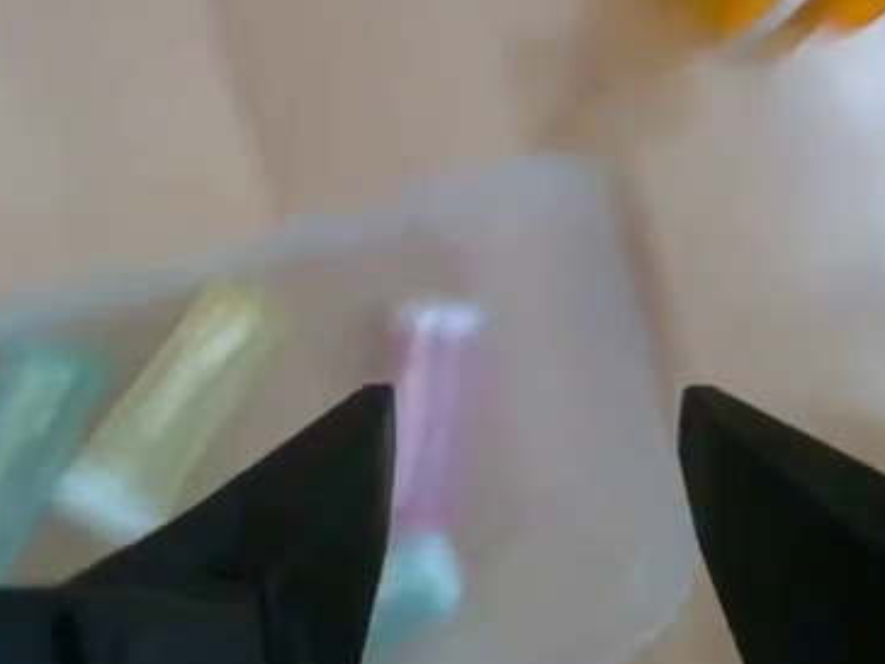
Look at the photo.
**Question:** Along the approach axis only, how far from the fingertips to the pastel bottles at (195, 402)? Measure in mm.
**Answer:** 86mm

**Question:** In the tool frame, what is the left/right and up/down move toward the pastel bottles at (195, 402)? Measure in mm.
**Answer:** 85mm left / 46mm down

